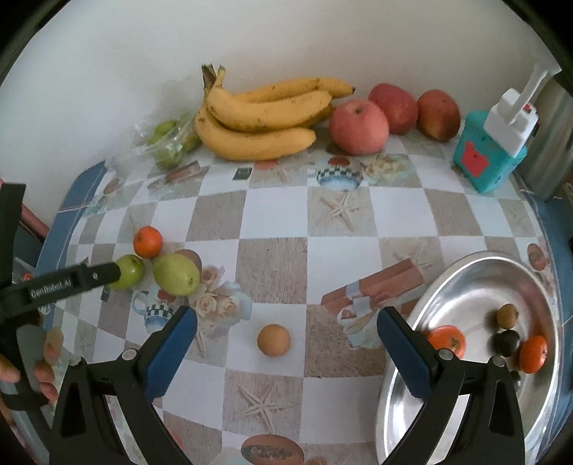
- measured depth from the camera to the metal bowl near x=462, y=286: 14.6 cm
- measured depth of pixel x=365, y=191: 21.9 cm
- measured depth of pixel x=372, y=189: 21.9 cm
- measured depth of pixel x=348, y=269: 18.6 cm
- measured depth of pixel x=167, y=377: 6.8 cm
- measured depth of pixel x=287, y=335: 15.8 cm
